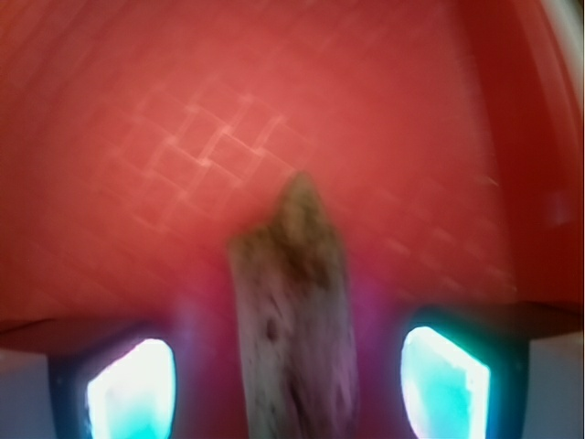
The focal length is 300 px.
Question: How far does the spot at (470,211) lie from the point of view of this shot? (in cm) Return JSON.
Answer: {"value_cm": 9.1}

